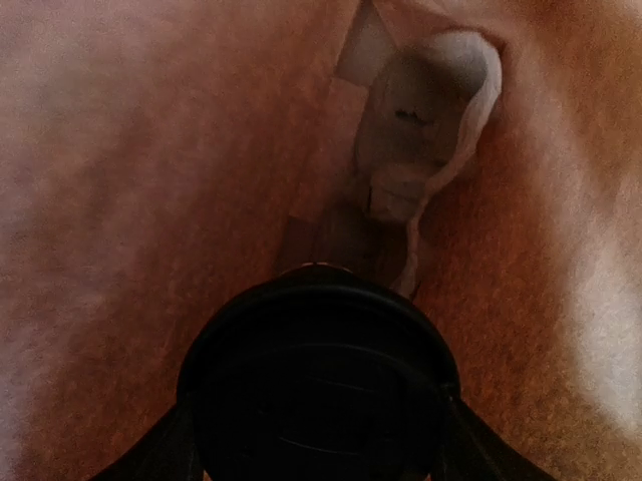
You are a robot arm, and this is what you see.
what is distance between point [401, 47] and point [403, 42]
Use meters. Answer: 0.005 meters
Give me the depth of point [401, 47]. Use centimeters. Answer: 23.9 centimeters
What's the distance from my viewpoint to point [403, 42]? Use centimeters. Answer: 23.7 centimeters
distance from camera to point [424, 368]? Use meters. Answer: 0.079 meters
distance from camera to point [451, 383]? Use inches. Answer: 3.4 inches
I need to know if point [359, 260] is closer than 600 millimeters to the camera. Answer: Yes
